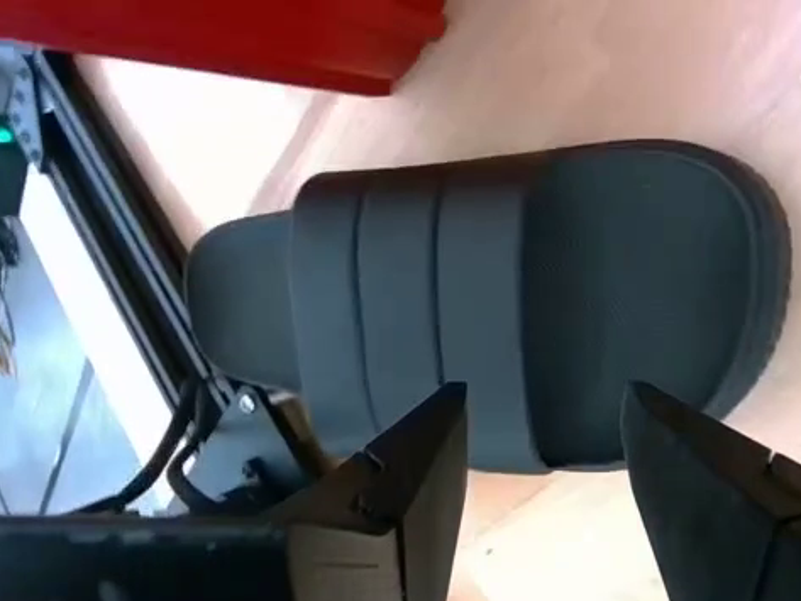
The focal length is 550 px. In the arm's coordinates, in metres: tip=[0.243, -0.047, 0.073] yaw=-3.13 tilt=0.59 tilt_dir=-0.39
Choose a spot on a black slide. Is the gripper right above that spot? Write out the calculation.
Black slide: at (547, 276)
Going straight down, the gripper lands at: (529, 405)
Offset right in the picture ≈ -0.016 m, ignoring height (the point only appears right of the landing spot because of the viewpoint)
Offset up in the picture ≈ 0.023 m
Picture right, in the arm's axes = (cos(yaw), sin(yaw)) = (cos(-3.13), sin(-3.13)) = (-1.000, -0.012)
Picture up, in the arm's axes = (-sin(yaw), cos(yaw)) = (0.012, -1.000)
Move = offset right × picture right + offset up × picture up = -0.016 × (-1.000, -0.012) + 0.023 × (0.012, -1.000) = (0.016, -0.023) m
Target = tip + move = (0.243, -0.047) + (0.016, -0.023) = (0.259, -0.070) m
Length of the move = √(0.016² + (-0.023)²) = 0.028 m
Lined up (within 0.02 m)? 0.028 ≥ 0.02, so no
